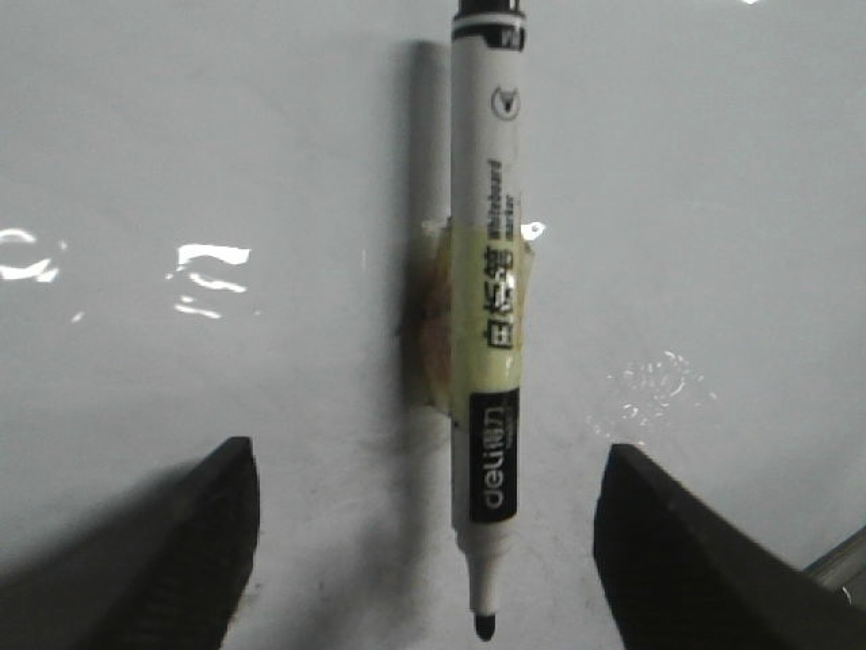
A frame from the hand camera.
- gripper move toward the marker at (491, 337): right 0 inches, up 1 inch and forward 1 inch
